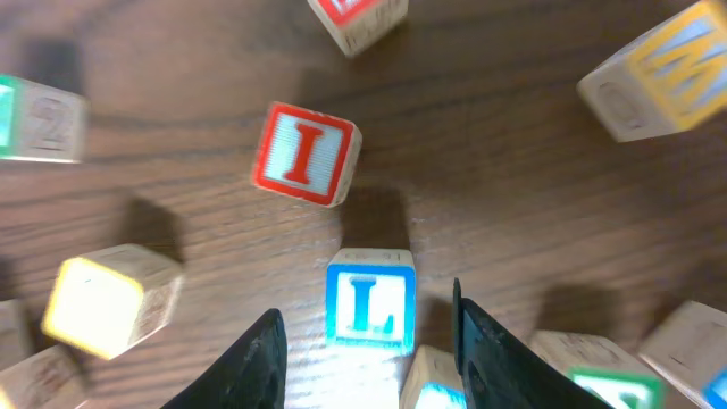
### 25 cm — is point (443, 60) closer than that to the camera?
yes

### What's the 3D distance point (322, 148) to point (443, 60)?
Around 6.6 cm.

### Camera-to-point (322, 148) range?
Estimated at 12.3 cm.

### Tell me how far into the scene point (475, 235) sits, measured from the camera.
About 15.0 cm.

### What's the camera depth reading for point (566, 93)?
14.5 cm, roughly.

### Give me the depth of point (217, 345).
I'd say 16.2 cm.

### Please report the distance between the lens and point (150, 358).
It's about 16.5 cm away.

